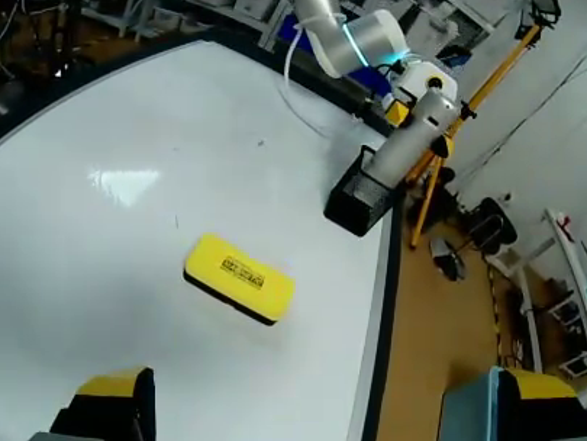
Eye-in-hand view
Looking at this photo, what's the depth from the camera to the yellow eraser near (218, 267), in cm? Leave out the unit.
28.8
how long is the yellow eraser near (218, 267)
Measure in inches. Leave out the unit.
4.3
